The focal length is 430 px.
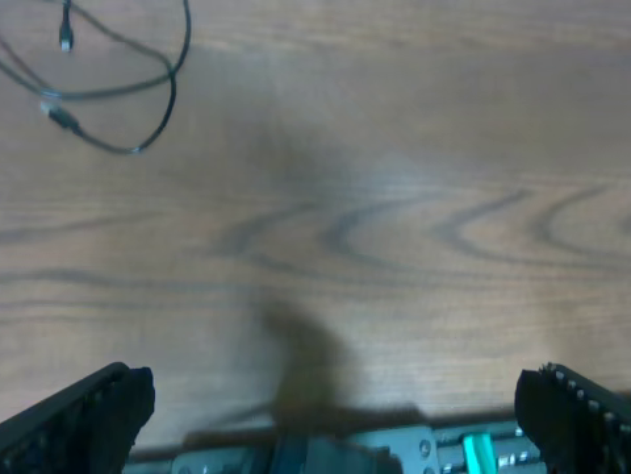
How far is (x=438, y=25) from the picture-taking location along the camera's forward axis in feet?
1.574

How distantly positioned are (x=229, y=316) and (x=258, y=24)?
0.318 metres

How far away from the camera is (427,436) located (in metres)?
0.326

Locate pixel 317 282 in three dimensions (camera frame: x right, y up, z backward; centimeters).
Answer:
(0.2, -4.1, -38.9)

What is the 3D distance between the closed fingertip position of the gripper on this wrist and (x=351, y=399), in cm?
28.6

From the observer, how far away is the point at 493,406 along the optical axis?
0.360 m

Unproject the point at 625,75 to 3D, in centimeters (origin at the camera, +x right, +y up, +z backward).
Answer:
(35.6, 18.5, -46.8)

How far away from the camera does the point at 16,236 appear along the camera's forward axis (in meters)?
0.394

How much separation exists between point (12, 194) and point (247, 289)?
0.775 ft

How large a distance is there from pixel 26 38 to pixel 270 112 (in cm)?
26.7

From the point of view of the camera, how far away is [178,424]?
352 millimetres

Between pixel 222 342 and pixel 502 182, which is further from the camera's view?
pixel 502 182

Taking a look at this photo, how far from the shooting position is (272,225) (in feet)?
1.324

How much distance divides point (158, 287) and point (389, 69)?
1.064ft

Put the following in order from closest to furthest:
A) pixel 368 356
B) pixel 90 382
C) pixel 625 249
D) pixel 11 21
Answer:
pixel 90 382, pixel 368 356, pixel 625 249, pixel 11 21

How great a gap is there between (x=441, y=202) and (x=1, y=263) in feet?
1.325

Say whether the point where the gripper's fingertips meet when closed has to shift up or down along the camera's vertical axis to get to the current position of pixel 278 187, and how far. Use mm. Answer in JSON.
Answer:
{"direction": "up", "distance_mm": 81}

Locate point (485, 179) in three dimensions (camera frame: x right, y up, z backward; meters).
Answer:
(0.173, 0.058, -0.424)

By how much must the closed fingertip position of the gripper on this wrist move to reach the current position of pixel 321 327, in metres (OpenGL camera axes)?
(0.001, -0.046, -0.282)

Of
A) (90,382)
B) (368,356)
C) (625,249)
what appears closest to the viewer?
(90,382)

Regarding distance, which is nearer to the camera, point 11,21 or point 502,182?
point 502,182

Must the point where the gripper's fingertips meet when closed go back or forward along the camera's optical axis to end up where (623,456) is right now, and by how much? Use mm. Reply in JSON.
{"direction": "back", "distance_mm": 29}

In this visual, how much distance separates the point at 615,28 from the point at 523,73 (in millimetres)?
144

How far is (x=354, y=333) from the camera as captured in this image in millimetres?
376

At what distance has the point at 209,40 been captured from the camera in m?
0.463

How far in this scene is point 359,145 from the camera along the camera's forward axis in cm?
43.1

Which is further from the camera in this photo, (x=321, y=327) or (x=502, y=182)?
(x=502, y=182)
